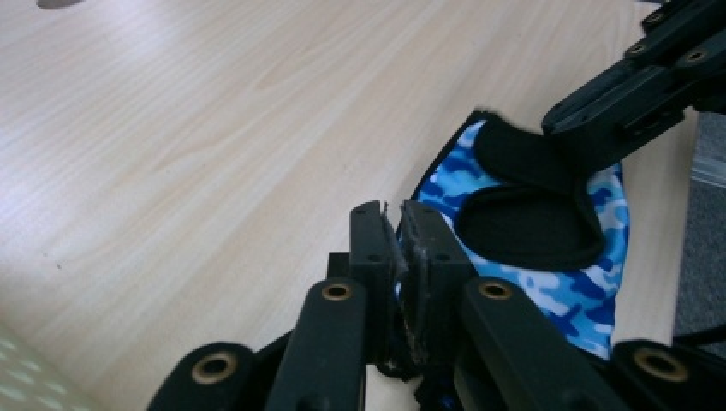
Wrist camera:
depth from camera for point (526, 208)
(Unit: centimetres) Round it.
15 cm
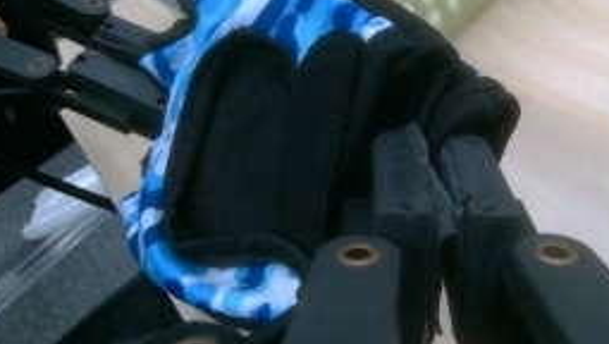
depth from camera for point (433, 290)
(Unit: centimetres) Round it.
8 cm
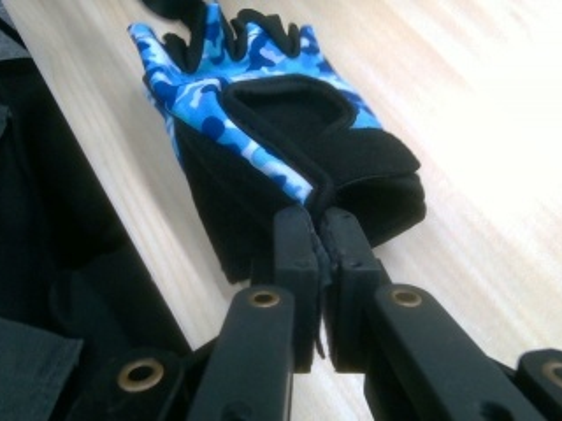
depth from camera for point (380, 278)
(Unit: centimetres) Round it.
7 cm
